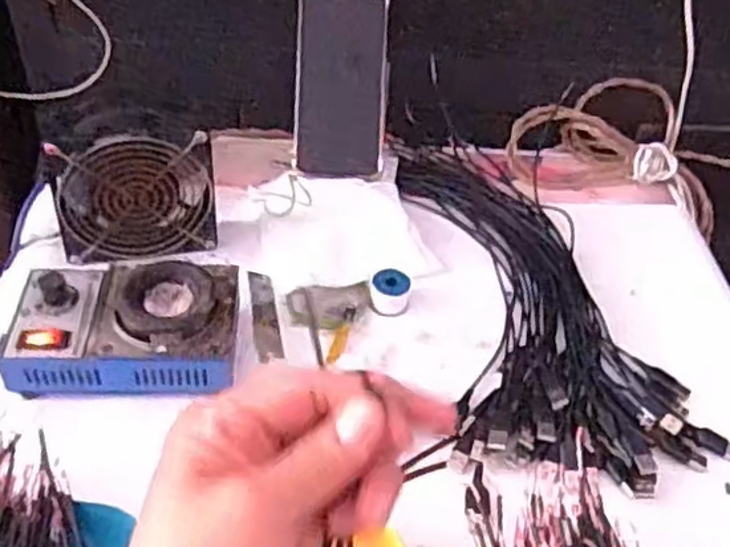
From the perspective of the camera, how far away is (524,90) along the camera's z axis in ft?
2.57

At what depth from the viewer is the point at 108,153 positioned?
609 millimetres

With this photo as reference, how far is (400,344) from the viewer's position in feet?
2.04

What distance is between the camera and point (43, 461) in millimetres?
480

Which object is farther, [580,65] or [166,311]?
[580,65]

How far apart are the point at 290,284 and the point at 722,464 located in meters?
0.34

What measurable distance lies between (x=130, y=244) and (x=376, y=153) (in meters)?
0.22

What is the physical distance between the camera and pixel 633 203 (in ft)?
2.50

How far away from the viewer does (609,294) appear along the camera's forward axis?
0.68 meters

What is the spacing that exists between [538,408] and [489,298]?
12.3cm

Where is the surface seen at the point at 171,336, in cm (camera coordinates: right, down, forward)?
(-13.0, 4.2, 55.4)

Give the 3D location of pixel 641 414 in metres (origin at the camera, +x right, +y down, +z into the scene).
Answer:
(0.192, 0.098, 0.559)

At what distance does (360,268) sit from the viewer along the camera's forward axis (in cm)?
66.9

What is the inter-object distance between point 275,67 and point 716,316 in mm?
458

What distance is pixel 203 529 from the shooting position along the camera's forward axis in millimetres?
253

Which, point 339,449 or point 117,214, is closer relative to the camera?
point 339,449

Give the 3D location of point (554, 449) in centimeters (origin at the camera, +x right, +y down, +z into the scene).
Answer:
(12.7, 11.8, 54.4)

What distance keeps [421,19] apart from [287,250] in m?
0.27

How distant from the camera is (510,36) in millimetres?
773

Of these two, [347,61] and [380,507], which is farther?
[347,61]

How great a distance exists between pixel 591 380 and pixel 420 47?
0.37 m

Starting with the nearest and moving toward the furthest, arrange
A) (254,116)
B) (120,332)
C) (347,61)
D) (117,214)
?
(120,332) < (117,214) < (347,61) < (254,116)

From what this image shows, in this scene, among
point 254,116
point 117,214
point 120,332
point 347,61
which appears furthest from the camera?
point 254,116
